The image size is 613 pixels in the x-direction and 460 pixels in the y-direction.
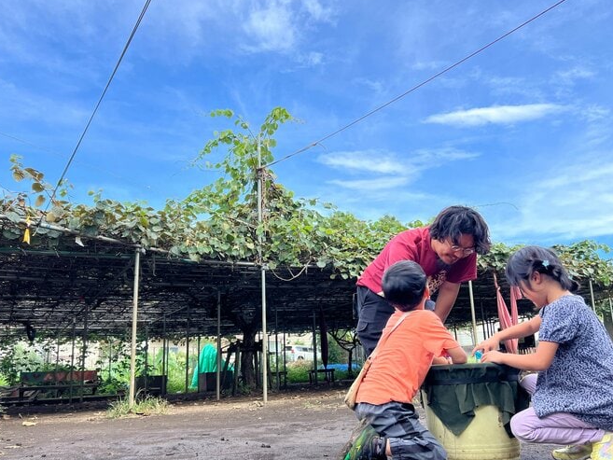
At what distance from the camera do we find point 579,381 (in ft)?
7.54

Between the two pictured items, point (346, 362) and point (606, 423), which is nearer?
point (606, 423)

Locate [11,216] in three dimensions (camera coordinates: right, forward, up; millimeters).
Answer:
(-3212, 5894, 138)

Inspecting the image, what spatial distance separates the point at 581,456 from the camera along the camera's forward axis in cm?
253

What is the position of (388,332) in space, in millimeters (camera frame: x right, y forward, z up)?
(404, 2622, -506)

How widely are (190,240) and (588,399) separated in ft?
19.3

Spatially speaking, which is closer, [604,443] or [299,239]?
[604,443]

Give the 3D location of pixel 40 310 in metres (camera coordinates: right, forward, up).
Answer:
(-6.35, 12.87, -1.92)

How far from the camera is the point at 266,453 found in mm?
3370

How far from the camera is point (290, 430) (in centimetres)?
476

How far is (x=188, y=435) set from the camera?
4.58 metres

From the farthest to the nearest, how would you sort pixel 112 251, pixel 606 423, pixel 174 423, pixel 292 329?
pixel 292 329 → pixel 112 251 → pixel 174 423 → pixel 606 423

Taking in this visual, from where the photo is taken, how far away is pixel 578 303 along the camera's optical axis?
2.37 metres

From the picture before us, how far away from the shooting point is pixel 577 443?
7.63ft

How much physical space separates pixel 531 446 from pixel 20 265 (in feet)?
24.5

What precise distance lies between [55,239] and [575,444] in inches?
232

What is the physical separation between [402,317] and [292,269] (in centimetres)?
640

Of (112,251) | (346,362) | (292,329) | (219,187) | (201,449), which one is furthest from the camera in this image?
(346,362)

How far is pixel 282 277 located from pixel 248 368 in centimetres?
456

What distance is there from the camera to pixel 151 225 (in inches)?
278

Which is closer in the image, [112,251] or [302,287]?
[112,251]

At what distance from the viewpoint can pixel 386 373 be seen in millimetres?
2553

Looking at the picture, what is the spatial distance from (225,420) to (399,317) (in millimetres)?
4071
